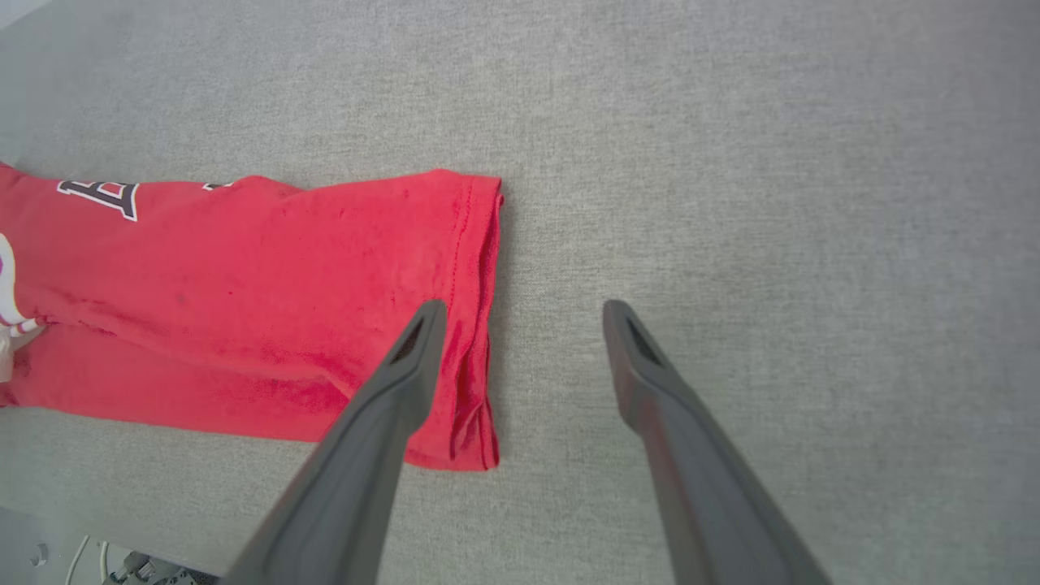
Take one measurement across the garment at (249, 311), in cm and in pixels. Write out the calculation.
Physical span: about 13.5 cm
Endpoints: (247, 435), (252, 176)
Span in pixels = sqrt((252 - 247)^2 + (435 - 176)^2) = 259 px
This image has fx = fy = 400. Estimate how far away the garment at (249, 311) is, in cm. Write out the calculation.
Distance = focal length * physical span / span in pixels = 400 * 13.5 / 259 = 20.8 cm
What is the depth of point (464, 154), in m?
0.196
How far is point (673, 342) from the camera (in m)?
0.164
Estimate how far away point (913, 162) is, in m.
0.156
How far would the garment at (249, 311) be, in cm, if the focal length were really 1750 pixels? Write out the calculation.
Distance = focal length * physical span / span in pixels = 1750 * 13.5 / 259 = 91.2 cm
